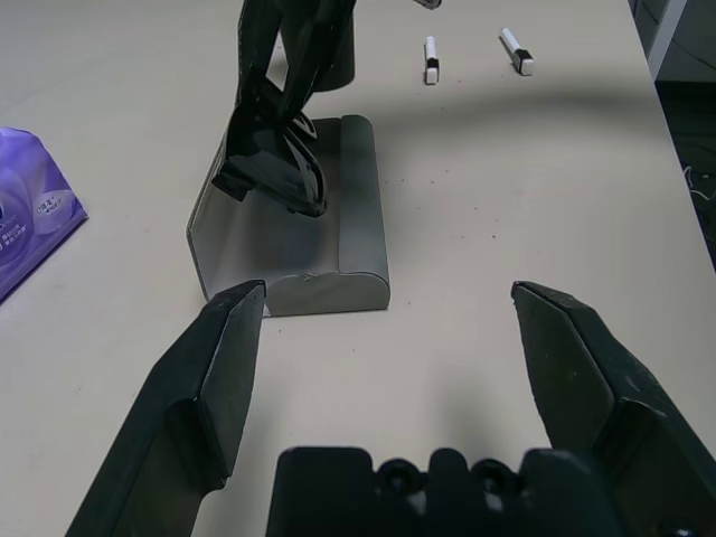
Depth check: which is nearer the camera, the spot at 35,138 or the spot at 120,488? spot at 120,488
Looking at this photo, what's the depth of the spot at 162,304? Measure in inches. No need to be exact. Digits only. 9
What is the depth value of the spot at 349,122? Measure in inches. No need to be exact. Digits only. 11
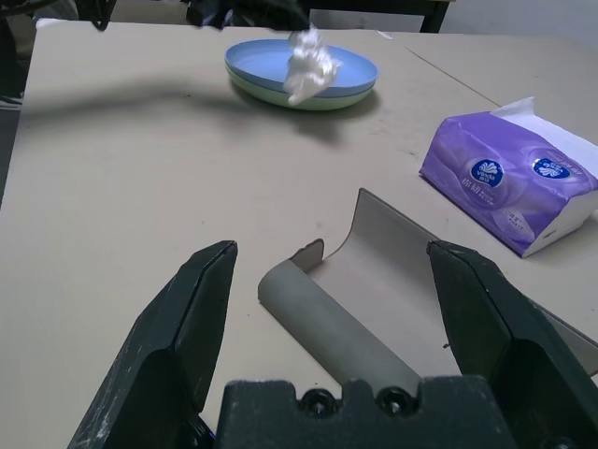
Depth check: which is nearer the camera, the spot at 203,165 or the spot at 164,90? spot at 203,165
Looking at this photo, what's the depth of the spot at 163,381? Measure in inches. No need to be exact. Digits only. 3
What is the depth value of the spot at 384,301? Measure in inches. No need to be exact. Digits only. 9
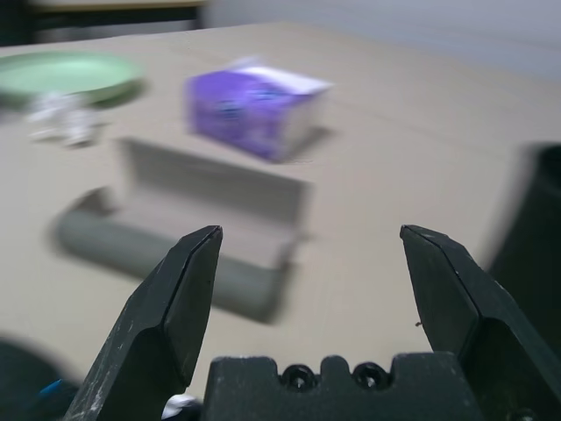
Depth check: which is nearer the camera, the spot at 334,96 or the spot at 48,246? spot at 48,246
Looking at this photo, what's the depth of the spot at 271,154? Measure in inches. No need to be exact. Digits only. 14
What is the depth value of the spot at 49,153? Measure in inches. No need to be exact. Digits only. 13
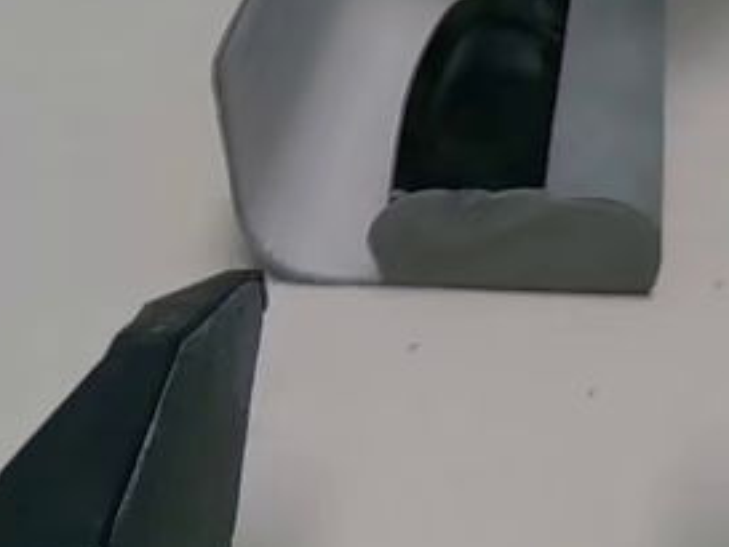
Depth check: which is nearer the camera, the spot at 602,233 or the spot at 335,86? spot at 602,233
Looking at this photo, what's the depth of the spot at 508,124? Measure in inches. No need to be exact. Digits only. 8
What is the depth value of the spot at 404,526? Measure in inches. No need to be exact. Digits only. 7
